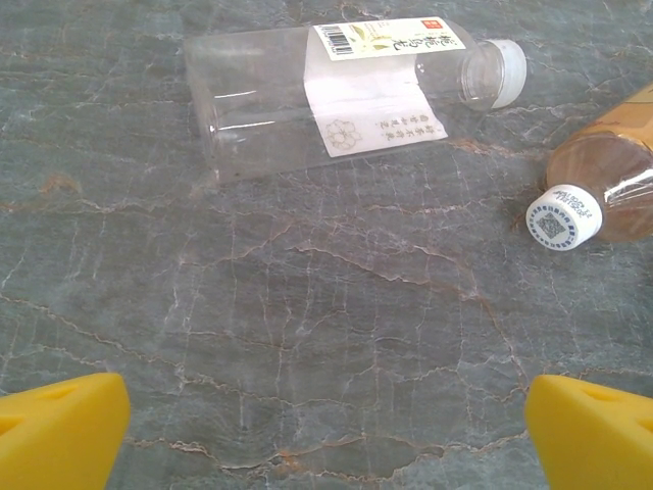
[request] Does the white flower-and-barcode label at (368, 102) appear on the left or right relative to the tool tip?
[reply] I'm going with right.
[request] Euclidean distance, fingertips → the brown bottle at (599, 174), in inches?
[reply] My estimate: 7.5 in.
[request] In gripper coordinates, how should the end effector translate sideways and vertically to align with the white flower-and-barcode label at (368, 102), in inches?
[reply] It's 0.8 in right and 1.9 in up.
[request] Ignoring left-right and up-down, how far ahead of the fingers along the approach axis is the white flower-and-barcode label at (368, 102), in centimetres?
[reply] Estimated 15.6 cm.
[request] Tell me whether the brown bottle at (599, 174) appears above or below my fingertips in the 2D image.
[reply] In the 2D image, the brown bottle at (599, 174) is above the fingertips.
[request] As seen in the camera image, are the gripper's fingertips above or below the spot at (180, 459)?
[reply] In the camera image, the gripper's fingertips are above the spot at (180, 459).
